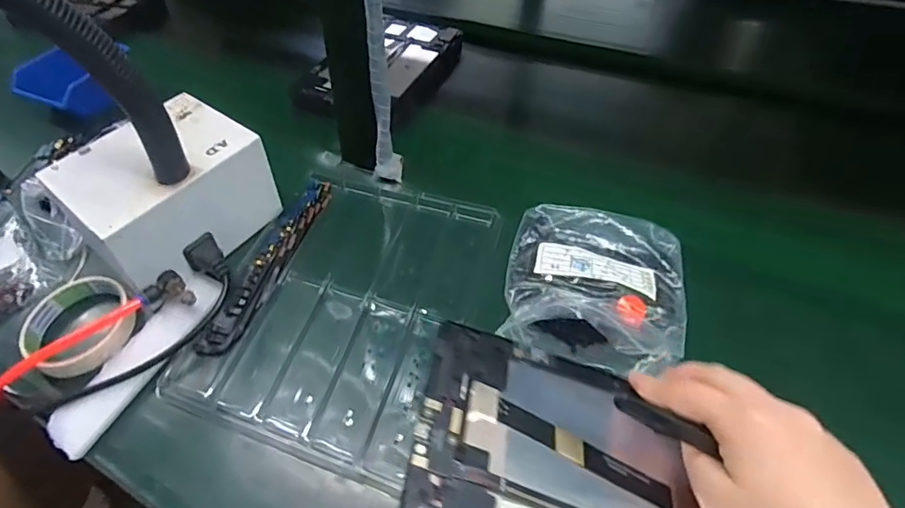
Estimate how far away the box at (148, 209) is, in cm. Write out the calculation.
Endpoints: (84, 238), (260, 137)
True size ≈ 19.5 cm
Apparent size = √((260 − 84)² + (238 − 137)²) = 203 px
Focal length ≈ 500 px
Distance from the camera = focal length × true size ÷ apparent size = 500 × 19.5 ÷ 203 = 48.0 cm
